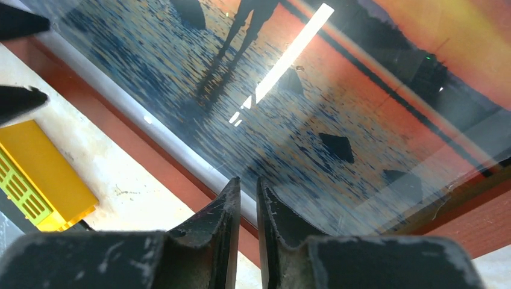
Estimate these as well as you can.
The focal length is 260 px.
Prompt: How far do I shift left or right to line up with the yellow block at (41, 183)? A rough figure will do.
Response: 0.18 m left

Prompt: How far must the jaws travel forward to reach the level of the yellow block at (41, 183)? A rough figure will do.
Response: Around 0.04 m

